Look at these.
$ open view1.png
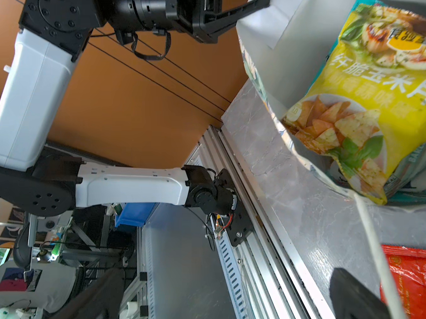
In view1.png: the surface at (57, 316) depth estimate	7.1 cm.
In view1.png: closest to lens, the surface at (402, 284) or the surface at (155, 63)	The surface at (402, 284).
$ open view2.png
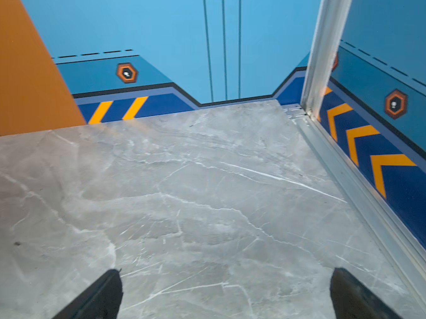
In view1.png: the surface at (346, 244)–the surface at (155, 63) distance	60.1 cm.
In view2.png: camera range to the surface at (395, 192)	36.5 cm.
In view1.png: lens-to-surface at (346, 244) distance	31.3 cm.
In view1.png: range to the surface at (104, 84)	60.9 cm.
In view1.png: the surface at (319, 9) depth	24.4 cm.
